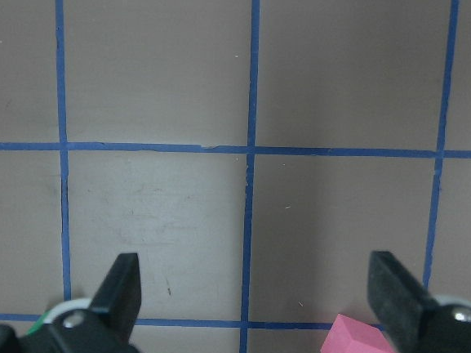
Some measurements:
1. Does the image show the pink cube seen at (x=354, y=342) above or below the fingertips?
below
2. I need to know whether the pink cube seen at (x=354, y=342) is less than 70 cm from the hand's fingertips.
yep
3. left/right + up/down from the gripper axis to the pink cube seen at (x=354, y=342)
13.4 cm to the right; 22.3 cm down
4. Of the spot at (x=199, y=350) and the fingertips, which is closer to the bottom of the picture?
the spot at (x=199, y=350)
